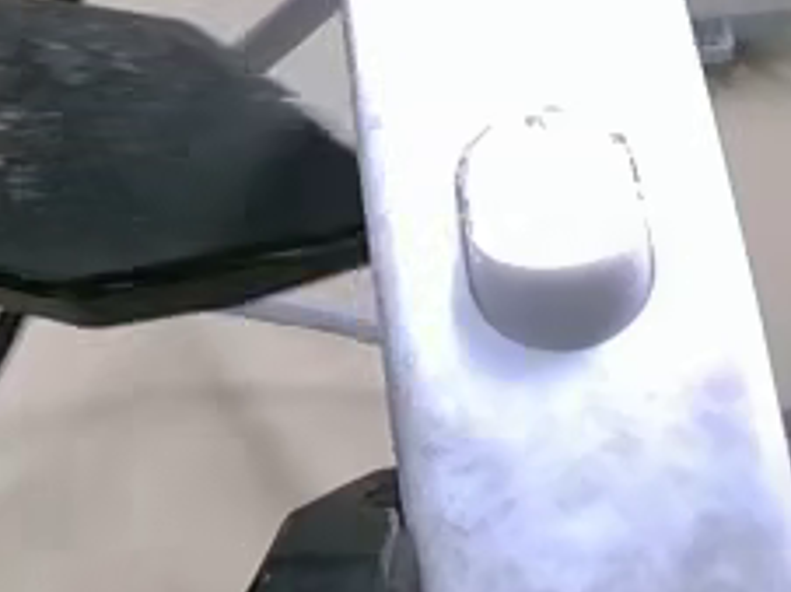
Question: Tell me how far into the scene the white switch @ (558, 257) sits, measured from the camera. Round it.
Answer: Around 9 cm

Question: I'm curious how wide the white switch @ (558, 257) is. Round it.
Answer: Around 1 cm

